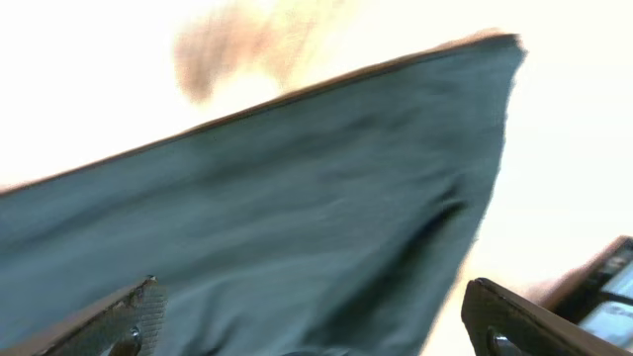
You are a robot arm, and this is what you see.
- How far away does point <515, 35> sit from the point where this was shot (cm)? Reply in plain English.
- Point <515, 35> sits 18.7 centimetres from the camera.
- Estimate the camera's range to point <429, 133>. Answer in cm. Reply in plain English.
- The camera depth at point <429, 133> is 20.8 centimetres.
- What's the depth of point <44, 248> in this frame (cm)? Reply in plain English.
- Looking through the camera, point <44, 248> is about 20.8 centimetres away.
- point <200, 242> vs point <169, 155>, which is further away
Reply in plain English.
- Out of point <200, 242> and point <169, 155>, the one further from the camera is point <200, 242>.
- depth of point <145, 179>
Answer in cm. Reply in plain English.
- The z-distance from the camera to point <145, 179> is 19.6 centimetres.
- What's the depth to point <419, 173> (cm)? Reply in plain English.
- In this image, the depth of point <419, 173> is roughly 22.3 centimetres.
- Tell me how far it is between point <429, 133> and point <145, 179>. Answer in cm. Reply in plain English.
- Point <429, 133> and point <145, 179> sit about 18.1 centimetres from each other.
